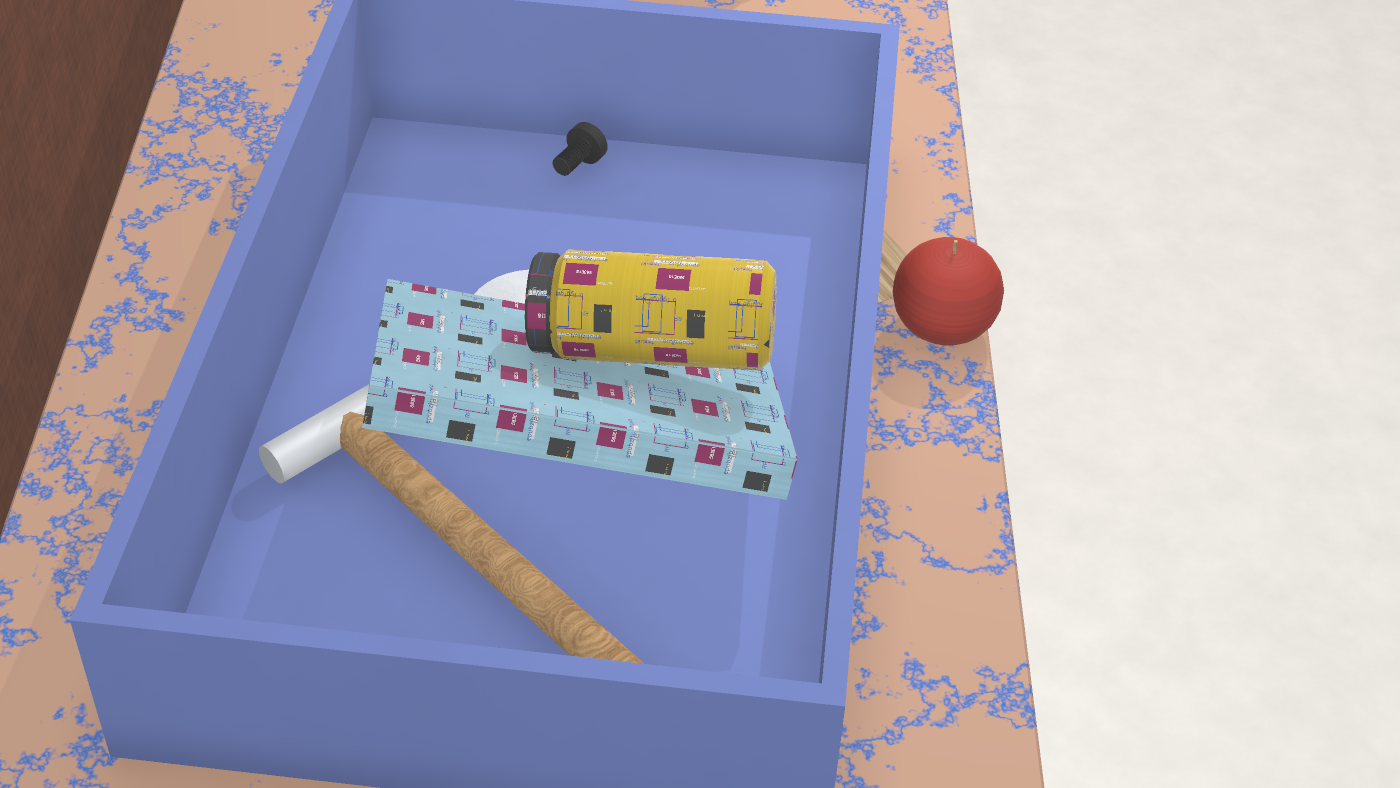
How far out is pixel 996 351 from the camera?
247.0cm

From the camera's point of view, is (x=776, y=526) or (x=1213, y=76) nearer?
(x=776, y=526)

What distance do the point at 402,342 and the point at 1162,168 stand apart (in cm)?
172.6

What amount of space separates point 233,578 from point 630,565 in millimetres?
238

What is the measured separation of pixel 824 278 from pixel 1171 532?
3.177 feet

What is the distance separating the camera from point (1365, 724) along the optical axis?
82.40 inches

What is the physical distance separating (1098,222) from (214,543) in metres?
1.65

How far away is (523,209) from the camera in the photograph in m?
1.48

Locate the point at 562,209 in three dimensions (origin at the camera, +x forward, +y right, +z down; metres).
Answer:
(1.483, -0.099, -0.133)

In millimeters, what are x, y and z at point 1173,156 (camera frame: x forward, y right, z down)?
(2750, 634, -318)

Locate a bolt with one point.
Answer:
(581, 148)

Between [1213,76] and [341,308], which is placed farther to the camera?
[1213,76]

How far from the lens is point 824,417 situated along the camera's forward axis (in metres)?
1.34

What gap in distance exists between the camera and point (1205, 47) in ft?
9.62

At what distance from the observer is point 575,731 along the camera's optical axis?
1074 mm

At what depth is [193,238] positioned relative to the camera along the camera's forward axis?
1.45 metres

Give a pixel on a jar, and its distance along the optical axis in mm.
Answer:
(652, 309), 1207 mm

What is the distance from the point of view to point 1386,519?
2.29 meters
